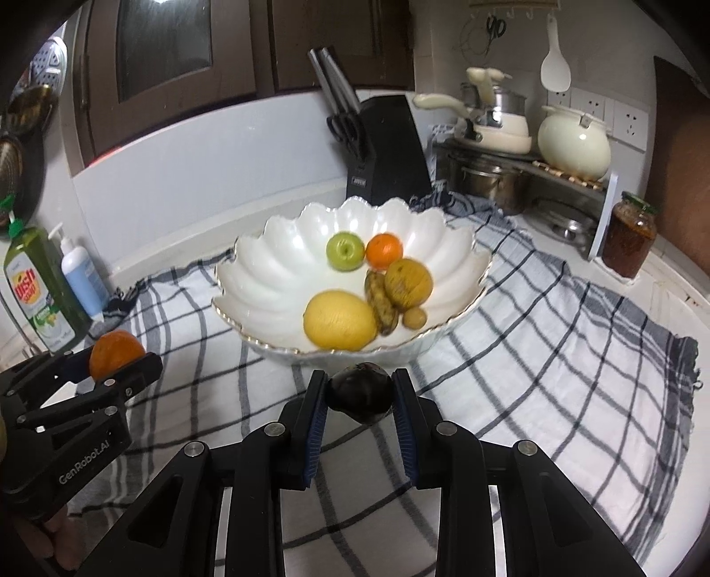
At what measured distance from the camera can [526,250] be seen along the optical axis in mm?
357

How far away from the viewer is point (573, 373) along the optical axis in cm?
20.8

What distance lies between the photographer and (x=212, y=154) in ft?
1.21

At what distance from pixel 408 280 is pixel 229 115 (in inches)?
16.08

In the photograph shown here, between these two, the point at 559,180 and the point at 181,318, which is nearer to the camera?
the point at 181,318

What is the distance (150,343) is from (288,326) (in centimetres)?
19.8

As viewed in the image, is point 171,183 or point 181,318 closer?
point 181,318

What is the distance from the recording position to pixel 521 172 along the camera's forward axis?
0.43 metres

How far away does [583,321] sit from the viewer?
0.26 m

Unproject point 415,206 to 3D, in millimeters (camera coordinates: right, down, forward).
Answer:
(109, -192, 499)

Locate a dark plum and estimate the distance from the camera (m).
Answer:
(360, 393), 0.108 m

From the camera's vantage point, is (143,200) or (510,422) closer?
(510,422)

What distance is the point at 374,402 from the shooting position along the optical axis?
0.357 feet

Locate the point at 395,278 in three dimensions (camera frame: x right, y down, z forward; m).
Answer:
(0.033, -0.024, 0.247)

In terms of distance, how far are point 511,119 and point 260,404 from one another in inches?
24.15

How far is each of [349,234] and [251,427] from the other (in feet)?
0.79

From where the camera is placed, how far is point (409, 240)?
0.36m

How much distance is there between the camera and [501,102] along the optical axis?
0.37 meters
